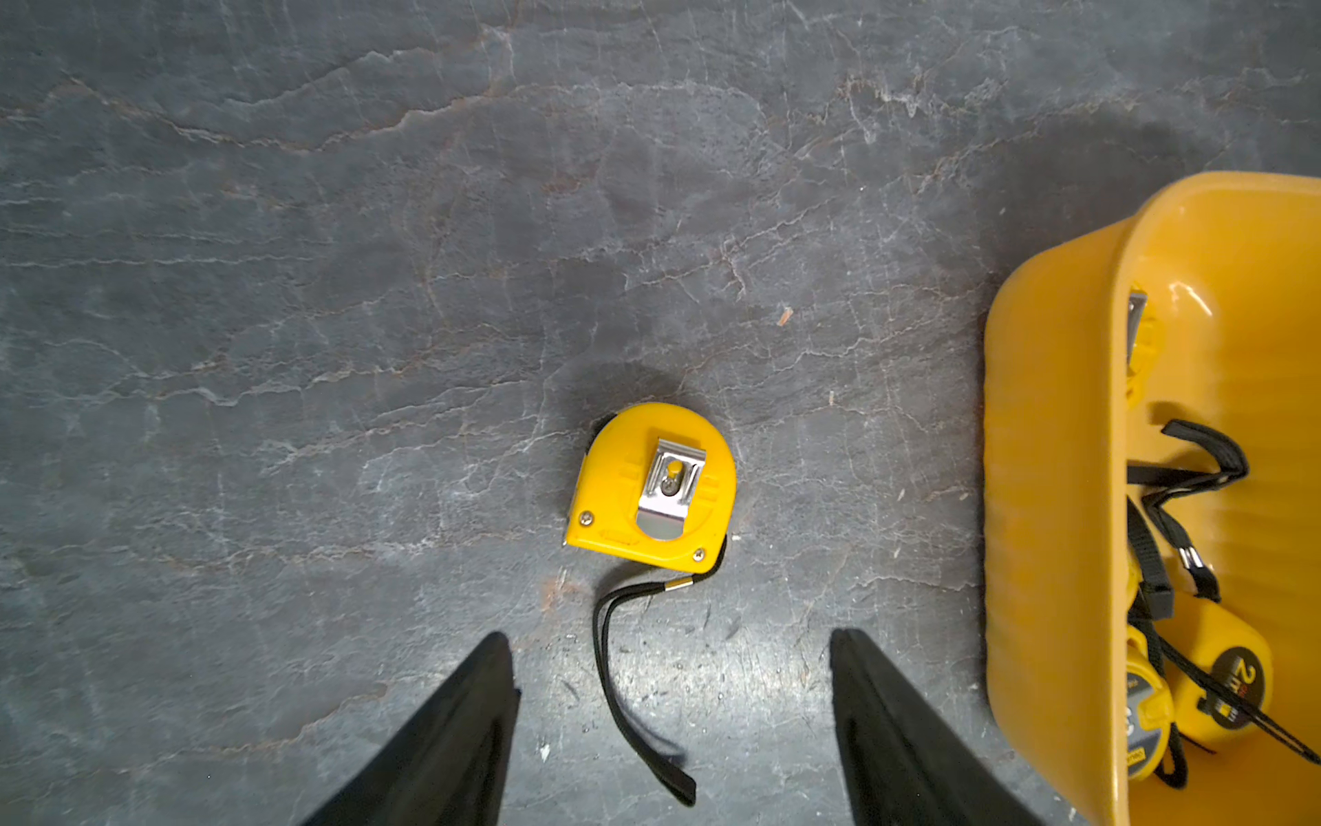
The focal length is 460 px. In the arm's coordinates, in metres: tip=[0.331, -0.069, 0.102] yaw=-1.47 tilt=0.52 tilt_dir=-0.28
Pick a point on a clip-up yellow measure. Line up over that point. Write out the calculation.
Clip-up yellow measure: pixel (653, 497)
Going straight down, the gripper lands at: (624, 558)
Gap right in the picture ≈ 0.010 m
Gap up in the picture ≈ 0.020 m
Picture right, in the arm's axes = (cos(yaw), sin(yaw)) = (cos(-1.47), sin(-1.47)) = (0.101, -0.995)
Picture up, in the arm's axes = (-sin(yaw), cos(yaw)) = (0.995, 0.101)
Move = gap right · picture right + gap up · picture up = 0.010 · (0.101, -0.995) + 0.020 · (0.995, 0.101) = (0.021, -0.008) m
New position = tip + move = (0.331, -0.069) + (0.021, -0.008) = (0.352, -0.077) m
Length of the move = √(0.021² + (-0.008)²) = 0.022 m
Lined up already (within 0.02 m)? 0.022 ≥ 0.02, so no
